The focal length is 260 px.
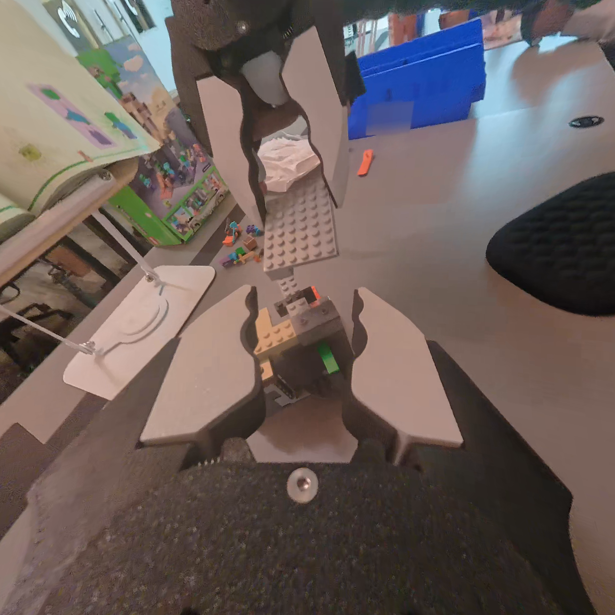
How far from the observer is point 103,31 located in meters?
3.63

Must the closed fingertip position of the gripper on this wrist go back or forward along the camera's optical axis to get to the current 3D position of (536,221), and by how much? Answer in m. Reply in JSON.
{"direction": "forward", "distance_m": 0.118}

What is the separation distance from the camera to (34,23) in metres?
0.29

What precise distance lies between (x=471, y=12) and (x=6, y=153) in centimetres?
116.0

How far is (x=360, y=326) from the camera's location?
0.10 m

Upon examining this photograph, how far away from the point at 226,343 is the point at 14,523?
37.5 cm

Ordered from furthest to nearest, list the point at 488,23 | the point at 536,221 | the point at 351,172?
the point at 488,23 → the point at 351,172 → the point at 536,221

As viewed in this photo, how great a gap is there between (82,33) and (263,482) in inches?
230.43

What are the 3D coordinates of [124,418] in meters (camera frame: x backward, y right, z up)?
(-0.064, -0.045, -0.027)

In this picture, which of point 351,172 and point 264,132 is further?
point 351,172

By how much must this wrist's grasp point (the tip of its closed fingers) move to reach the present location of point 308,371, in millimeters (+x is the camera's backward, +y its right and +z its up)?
(-68, 2, -62)

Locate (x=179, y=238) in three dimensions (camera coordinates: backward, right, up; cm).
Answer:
(-49.1, -24.4, 13.2)

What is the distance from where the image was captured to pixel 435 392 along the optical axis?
7.3 centimetres

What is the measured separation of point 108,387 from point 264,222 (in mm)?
311

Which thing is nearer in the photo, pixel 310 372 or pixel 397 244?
pixel 310 372

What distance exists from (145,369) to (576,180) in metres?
0.46

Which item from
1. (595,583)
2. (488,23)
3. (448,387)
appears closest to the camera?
(448,387)

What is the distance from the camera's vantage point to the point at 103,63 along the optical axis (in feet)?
1.23

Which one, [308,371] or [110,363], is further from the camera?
[110,363]

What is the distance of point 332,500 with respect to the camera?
4.7 cm

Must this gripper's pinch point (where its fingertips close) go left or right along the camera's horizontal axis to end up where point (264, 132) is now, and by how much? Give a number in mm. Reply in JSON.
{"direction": "left", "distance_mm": 34}

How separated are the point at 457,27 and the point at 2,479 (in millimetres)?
1004

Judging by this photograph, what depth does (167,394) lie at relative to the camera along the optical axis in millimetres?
70

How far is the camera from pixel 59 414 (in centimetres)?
33.1

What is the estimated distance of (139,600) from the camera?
36 millimetres

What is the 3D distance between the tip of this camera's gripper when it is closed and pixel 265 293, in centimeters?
21.6

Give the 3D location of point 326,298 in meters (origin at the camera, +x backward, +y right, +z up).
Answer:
(-0.188, 0.014, 0.006)
